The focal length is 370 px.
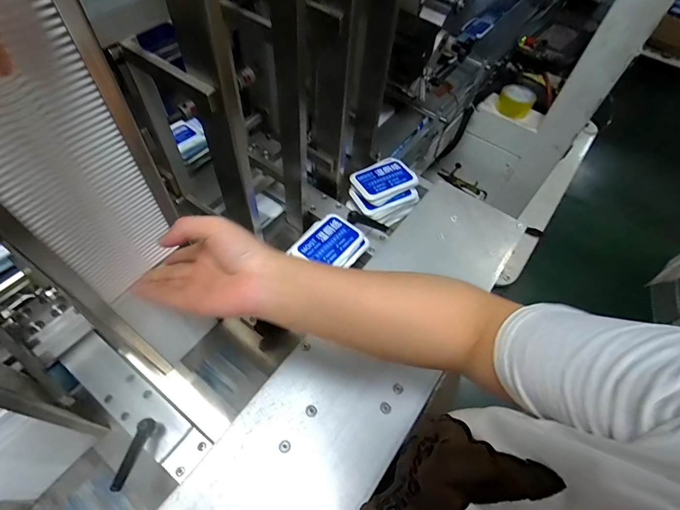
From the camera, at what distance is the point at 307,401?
0.468m

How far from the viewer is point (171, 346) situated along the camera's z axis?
52.4 centimetres

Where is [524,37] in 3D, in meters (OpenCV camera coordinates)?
(0.558, -0.659, 1.116)

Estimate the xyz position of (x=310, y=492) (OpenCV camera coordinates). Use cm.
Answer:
(-3.4, 27.0, 41.9)

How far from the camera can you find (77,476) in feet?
1.472

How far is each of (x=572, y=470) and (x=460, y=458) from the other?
2.46 inches

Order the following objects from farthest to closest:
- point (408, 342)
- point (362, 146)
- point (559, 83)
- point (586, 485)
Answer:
point (559, 83) → point (362, 146) → point (408, 342) → point (586, 485)

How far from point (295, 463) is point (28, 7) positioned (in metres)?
0.461

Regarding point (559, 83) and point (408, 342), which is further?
point (559, 83)

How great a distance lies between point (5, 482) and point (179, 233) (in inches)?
13.22

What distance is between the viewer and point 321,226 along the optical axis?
0.593 metres

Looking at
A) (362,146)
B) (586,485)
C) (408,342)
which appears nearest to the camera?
(586,485)

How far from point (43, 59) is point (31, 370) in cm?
34.9

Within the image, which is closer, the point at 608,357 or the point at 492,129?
the point at 608,357

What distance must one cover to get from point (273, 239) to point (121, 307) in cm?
32.9

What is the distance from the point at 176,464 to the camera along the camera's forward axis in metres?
0.432

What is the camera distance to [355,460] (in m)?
0.438

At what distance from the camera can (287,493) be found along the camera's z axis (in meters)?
0.418

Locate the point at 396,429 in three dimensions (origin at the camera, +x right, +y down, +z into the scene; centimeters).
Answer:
(7.1, 21.7, 45.8)

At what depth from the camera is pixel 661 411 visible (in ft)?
0.613

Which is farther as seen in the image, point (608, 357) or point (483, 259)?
point (483, 259)

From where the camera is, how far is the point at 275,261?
1.010ft

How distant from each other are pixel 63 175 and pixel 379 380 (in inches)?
16.02
